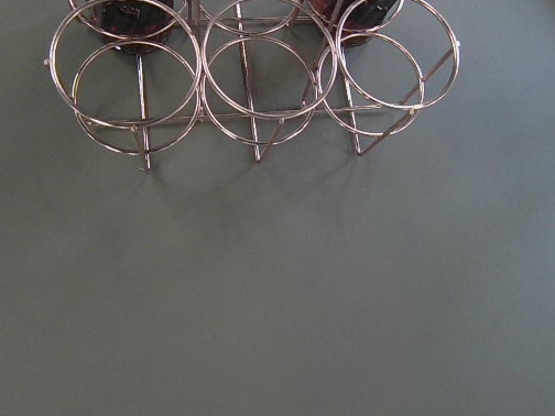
How far away does point 520,310 sit from the point where this was shot?

~439 mm.

I want to know how far point 413,382 is from the camera.

~413 mm.

Let me know whether point 439,85 is farther from the camera than 200 mm.

Yes.

Which sits closer to the camera, point 227,356 or point 363,66, in this frame?

Point 227,356.

distance from camera to point 548,285?

~448 mm.

Work out how far point 122,190 is from the camera's viewpoint.

~404 mm.

what's the real distance point 413,382 to point 363,66

~275 mm.

